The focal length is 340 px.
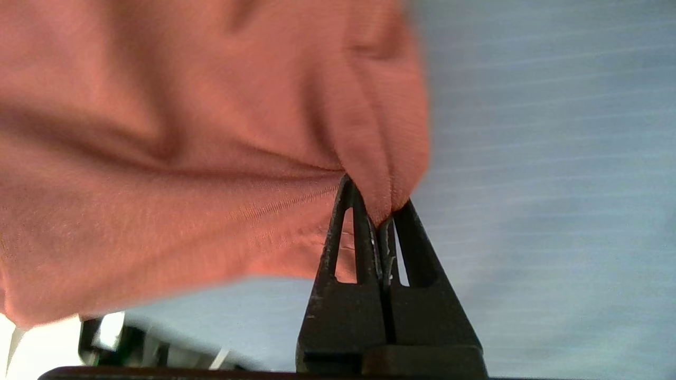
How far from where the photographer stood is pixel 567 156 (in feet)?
0.416

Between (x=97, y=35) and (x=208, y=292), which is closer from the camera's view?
(x=97, y=35)

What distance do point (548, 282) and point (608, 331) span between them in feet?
0.139

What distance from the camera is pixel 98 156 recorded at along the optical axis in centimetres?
13.6

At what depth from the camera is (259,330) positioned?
18.5cm

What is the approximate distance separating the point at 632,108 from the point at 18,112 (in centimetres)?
23.2

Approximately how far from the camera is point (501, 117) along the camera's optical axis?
122 millimetres

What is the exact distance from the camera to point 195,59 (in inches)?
4.59

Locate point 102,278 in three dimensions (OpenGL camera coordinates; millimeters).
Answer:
(-113, -42, -163)

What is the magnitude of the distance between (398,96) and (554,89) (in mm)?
57

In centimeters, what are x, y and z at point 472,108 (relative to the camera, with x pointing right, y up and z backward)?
(4.9, 3.0, -12.2)

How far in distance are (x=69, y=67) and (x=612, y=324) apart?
25.1cm

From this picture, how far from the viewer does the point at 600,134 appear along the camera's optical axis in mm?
123

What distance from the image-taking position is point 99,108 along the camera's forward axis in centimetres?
12.7

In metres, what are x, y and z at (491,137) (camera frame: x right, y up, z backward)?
(0.058, 0.020, -0.125)

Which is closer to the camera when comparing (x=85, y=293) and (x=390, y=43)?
(x=390, y=43)

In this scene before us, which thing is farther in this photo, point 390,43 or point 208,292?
point 208,292

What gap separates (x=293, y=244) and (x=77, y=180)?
0.095 meters

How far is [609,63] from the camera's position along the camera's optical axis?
0.372 feet

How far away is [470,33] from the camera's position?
11.0 cm
